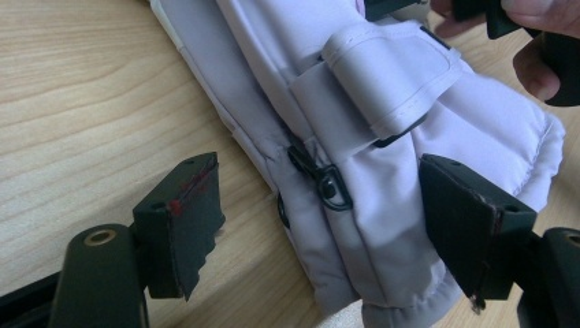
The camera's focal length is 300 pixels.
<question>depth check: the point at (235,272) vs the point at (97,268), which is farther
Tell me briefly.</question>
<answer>Farther: the point at (235,272)</answer>
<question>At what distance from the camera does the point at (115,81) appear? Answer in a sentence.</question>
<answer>It's roughly 115 millimeters from the lens.</answer>
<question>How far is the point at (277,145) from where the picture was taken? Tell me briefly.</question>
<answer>Somewhere near 97 millimeters.</answer>
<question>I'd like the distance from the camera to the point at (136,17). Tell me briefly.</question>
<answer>Somewhere near 131 millimeters.</answer>
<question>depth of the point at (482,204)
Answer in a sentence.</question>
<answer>The point at (482,204) sits about 69 millimeters away.</answer>
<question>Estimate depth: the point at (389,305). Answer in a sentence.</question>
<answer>Its depth is about 85 millimeters.</answer>
